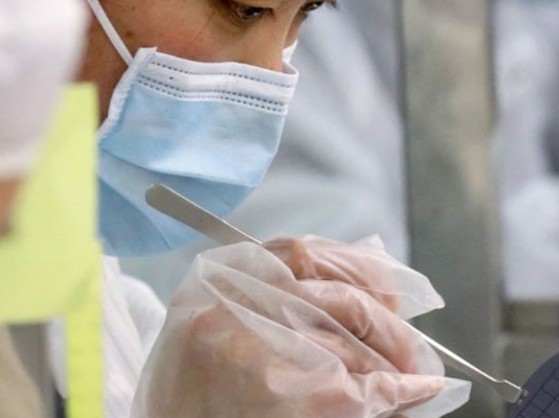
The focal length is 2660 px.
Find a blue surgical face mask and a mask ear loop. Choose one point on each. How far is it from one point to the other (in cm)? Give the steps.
Blue surgical face mask: at (182, 137), depth ≈ 97.7 cm
Mask ear loop: at (99, 14), depth ≈ 97.9 cm
Difference across the image ≈ 5.5 cm
Depth difference = 97.9 - 97.7 = 0.2 cm
Distance = √(difference across the image² + depth difference²) = √(5.5² + 0.2²) = 5.5 cm
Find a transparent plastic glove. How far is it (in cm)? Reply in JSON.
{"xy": [281, 384], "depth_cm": 87.9}
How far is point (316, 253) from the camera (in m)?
0.918
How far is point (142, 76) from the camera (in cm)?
97.1
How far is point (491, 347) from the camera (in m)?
1.278
